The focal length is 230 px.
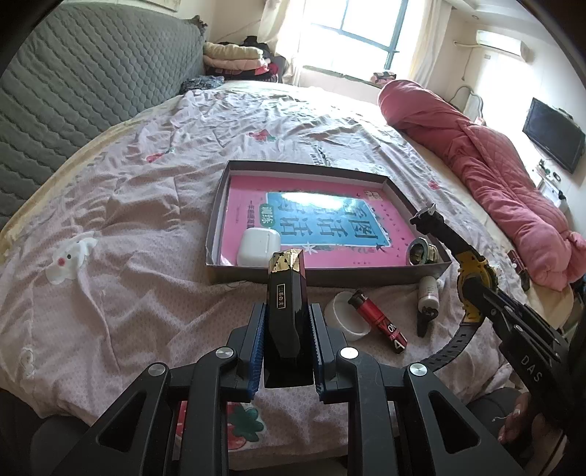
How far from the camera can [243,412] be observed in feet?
0.472

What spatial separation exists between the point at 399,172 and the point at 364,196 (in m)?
0.214

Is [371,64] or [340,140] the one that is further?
[371,64]

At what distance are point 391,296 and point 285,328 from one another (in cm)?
18.5

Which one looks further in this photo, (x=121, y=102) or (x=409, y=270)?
(x=121, y=102)

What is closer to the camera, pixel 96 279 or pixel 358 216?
pixel 96 279

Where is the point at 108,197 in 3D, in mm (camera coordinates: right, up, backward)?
(-283, 84, -263)

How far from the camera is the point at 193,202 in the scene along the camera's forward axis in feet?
0.960

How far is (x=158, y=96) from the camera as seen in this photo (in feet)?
2.485

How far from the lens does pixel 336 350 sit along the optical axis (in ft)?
0.270

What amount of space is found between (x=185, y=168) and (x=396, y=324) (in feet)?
1.316

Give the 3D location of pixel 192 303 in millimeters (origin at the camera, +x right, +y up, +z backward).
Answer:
(-89, -48, -189)

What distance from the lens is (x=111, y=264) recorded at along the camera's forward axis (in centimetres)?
19.5

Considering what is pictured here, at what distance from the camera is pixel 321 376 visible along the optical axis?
72mm

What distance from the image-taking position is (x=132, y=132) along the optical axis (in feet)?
1.432

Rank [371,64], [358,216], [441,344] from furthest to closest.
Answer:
[371,64] > [358,216] > [441,344]

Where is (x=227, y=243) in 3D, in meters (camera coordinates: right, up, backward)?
(-0.071, 0.009, -0.255)

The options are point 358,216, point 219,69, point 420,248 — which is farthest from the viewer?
point 219,69

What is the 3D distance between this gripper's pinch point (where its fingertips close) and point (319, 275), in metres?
0.090

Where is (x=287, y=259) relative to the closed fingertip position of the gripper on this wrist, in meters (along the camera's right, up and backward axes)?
(-0.001, 0.030, -0.003)

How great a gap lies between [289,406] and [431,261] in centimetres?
23.0

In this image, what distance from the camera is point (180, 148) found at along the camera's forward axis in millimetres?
401

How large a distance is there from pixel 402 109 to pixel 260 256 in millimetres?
1079

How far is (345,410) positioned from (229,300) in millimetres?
145

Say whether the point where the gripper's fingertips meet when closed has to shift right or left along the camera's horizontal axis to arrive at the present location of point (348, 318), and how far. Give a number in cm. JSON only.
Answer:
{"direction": "right", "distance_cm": 5.7}

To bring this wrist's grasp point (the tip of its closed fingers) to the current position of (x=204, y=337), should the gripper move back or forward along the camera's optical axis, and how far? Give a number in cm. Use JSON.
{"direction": "forward", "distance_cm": 4.3}

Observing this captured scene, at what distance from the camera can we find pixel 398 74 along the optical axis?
2195 mm
